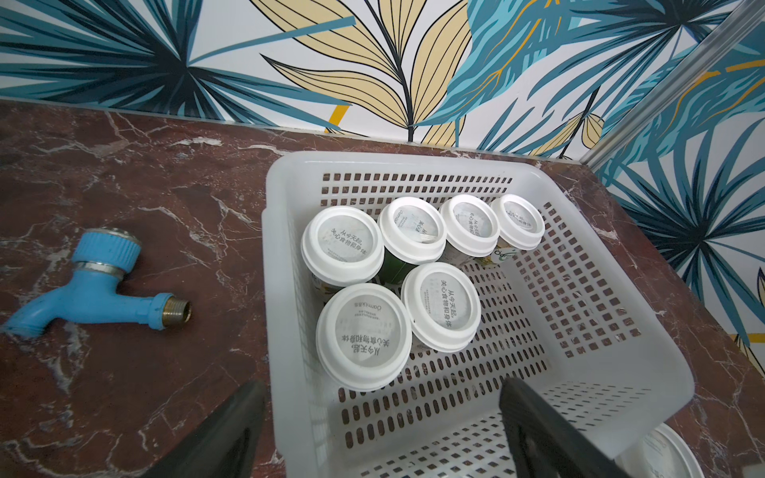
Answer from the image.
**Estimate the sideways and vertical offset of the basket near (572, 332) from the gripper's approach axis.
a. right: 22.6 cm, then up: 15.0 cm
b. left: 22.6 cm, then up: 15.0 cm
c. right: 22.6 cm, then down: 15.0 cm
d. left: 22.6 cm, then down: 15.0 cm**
c.

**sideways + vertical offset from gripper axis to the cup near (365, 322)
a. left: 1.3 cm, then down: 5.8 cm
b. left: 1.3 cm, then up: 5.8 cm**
a.

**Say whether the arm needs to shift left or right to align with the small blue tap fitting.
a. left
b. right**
a.

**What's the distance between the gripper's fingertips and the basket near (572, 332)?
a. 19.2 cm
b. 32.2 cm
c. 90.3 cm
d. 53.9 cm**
b.

